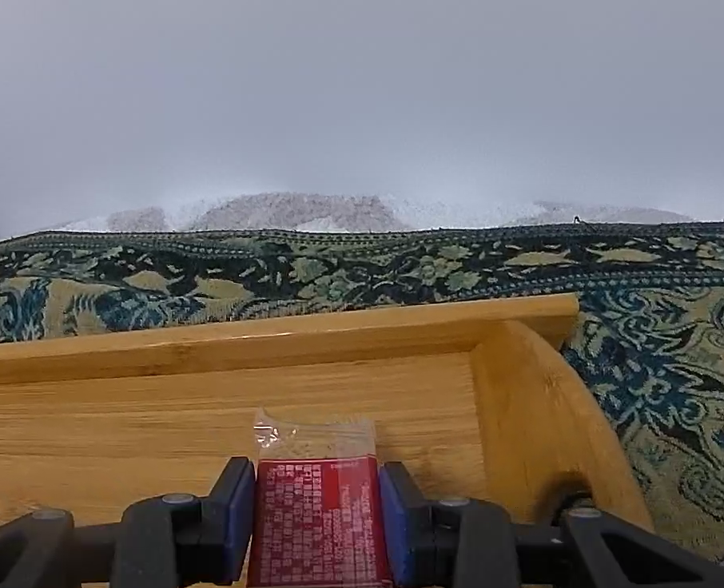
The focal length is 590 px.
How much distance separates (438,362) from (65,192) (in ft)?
1.15

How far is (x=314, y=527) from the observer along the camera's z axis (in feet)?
0.43

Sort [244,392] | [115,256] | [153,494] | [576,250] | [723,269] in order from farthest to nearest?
[115,256] → [576,250] → [723,269] → [244,392] → [153,494]

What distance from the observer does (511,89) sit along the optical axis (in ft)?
1.14

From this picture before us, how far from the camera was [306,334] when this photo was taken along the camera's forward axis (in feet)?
0.74

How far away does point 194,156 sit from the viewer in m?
0.40

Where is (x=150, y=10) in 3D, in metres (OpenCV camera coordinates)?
(-0.133, -0.186, 0.338)

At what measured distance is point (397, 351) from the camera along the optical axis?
22.5 centimetres

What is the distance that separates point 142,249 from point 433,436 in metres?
0.23

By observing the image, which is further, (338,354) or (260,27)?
(260,27)

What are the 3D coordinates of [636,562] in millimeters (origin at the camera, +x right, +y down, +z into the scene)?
(41, 39, 75)

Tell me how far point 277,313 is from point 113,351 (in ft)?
0.26

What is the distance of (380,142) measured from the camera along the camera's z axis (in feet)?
1.24

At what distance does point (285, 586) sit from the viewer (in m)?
0.12

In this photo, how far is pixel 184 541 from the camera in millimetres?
89

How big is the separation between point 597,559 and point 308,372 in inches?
6.37

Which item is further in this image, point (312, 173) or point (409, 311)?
point (312, 173)

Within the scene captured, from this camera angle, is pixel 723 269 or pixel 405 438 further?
pixel 723 269

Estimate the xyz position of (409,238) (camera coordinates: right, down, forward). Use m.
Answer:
(0.027, -0.032, 0.340)

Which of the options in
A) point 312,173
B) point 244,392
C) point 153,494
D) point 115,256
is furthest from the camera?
point 312,173

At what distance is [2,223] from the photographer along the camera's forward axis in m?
0.45

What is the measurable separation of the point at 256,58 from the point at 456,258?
7.09 inches

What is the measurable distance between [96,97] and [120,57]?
0.04 metres
